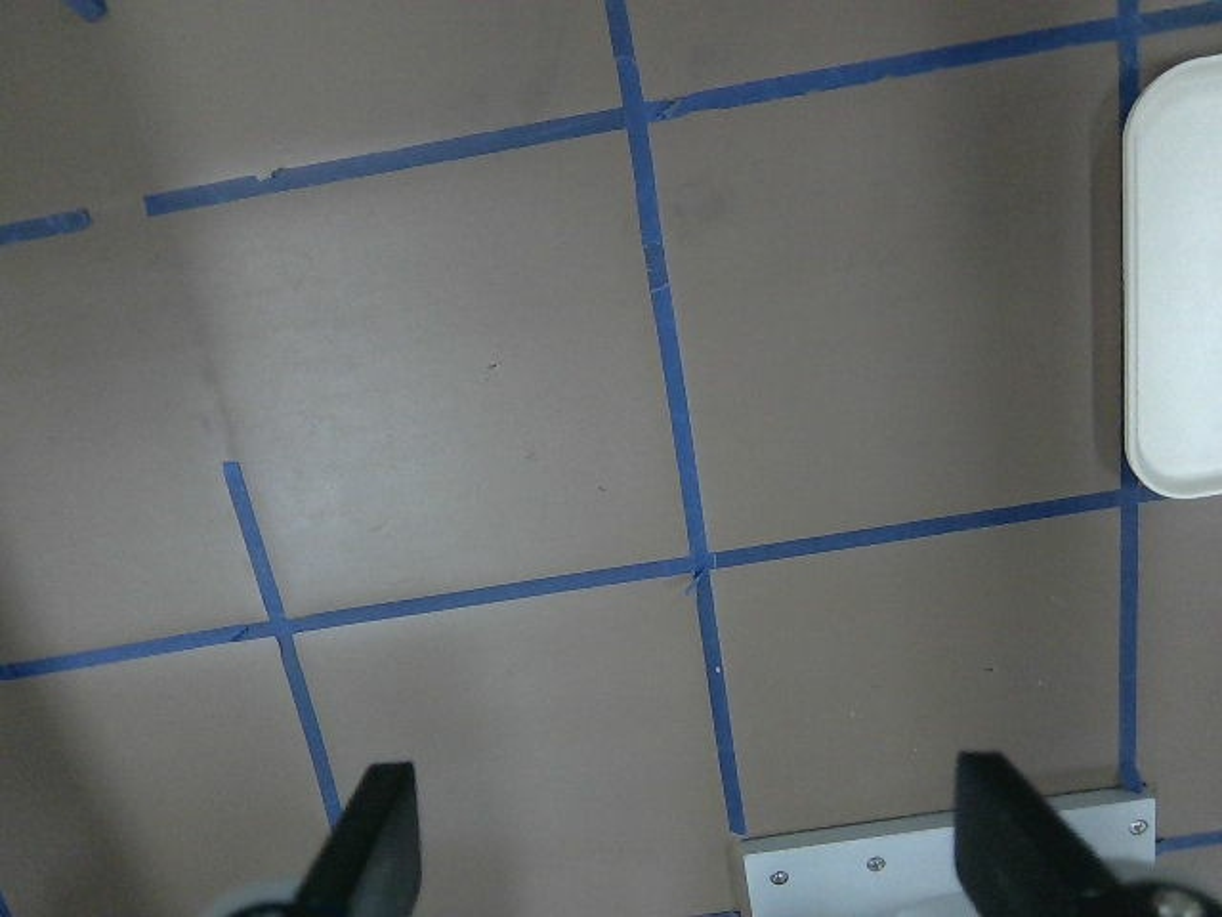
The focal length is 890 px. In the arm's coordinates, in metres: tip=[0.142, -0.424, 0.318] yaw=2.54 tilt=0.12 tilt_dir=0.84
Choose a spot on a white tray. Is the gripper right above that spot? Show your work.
White tray: pixel (1173, 132)
Where the gripper would land: (646, 428)
Error right in the picture ≈ 0.259 m
Error up in the picture ≈ 0.144 m
Picture right, in the arm's axes = (cos(yaw), sin(yaw)) = (cos(2.54), sin(2.54)) = (-0.824, 0.566)
Picture up, in the arm's axes = (-sin(yaw), cos(yaw)) = (-0.566, -0.824)
Move = error right × picture right + error up × picture up = 0.259 × (-0.824, 0.566) + 0.144 × (-0.566, -0.824) = (-0.295, 0.028) m
Goal = tip + move = (0.142, -0.424) + (-0.295, 0.028) = (-0.153, -0.396) m
Distance to move = √((-0.295)² + 0.028²) = 0.296 m
Lined up (within 0.02 m)? 0.296 ≥ 0.02, so no
